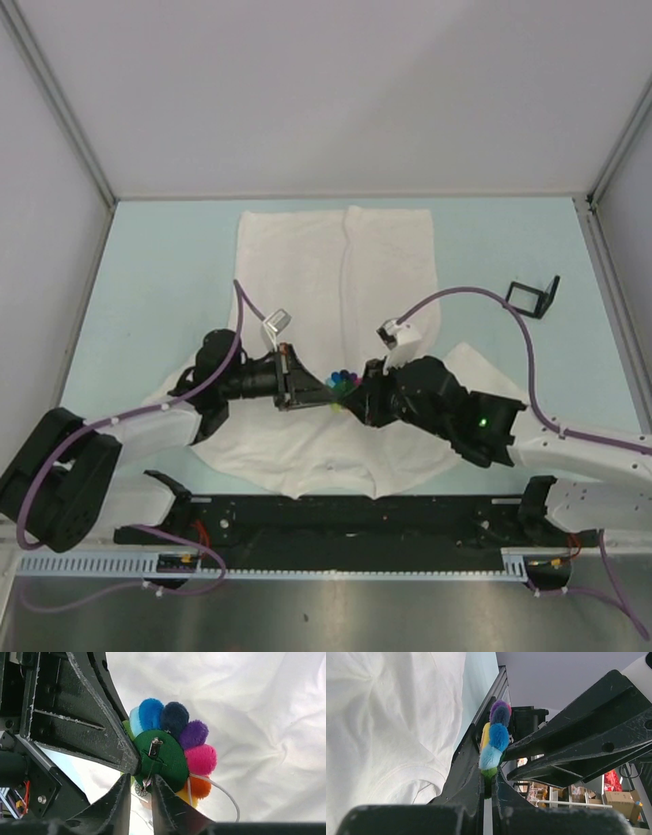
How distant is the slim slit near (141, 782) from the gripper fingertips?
0.7cm
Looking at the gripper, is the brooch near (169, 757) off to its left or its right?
right
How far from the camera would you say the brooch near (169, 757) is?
14.2cm
